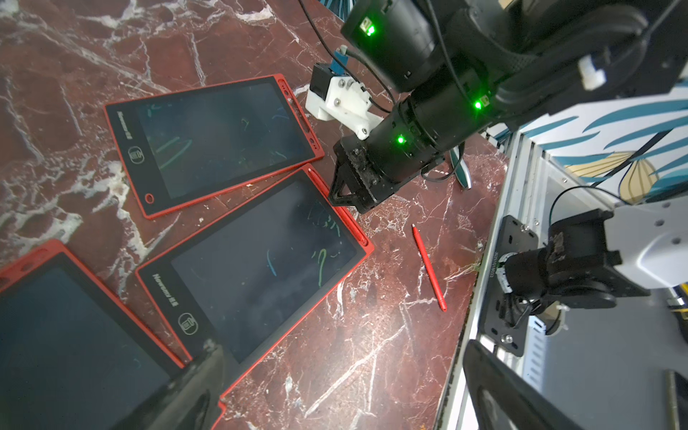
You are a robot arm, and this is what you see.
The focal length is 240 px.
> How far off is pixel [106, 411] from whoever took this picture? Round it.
20 cm
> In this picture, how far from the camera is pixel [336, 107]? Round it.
25 cm
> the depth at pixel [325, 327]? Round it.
28 cm
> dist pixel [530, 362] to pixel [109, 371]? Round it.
49 cm
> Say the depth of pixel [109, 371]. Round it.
21 cm
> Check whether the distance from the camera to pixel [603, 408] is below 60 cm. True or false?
true
